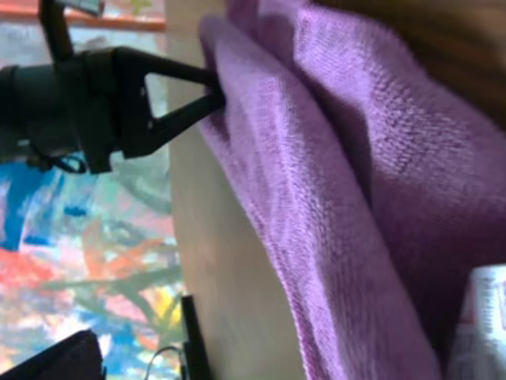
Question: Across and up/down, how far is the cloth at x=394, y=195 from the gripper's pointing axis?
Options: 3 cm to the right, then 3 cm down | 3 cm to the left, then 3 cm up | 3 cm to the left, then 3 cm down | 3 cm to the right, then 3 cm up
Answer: 3 cm to the right, then 3 cm up

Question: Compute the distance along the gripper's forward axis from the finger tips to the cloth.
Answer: 2 cm

